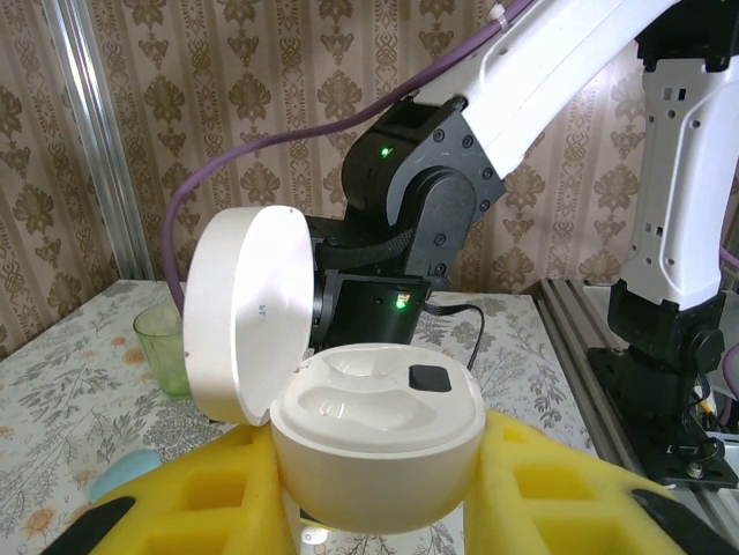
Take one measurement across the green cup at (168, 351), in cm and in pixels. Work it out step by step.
True span ≈ 10.9 cm
Edge pixels: (151, 308), (187, 398)
Apparent span = sqrt((187 - 151)^2 + (398 - 308)^2) = 97 px
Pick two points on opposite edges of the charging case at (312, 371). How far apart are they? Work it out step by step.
True span ≈ 5.7 cm
Edge pixels: (193, 259), (455, 505)
Apparent span = sqrt((455 - 193)^2 + (505 - 259)^2) = 359 px
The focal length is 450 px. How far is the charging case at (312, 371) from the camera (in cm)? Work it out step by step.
Distance = focal length * true span / apparent span = 450 * 5.7 / 359 = 7.1 cm
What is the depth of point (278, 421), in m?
0.07
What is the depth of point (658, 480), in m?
0.39
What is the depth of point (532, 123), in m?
0.25
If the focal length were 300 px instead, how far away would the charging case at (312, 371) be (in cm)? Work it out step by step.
Distance = focal length * true span / apparent span = 300 * 5.7 / 359 = 4.8 cm
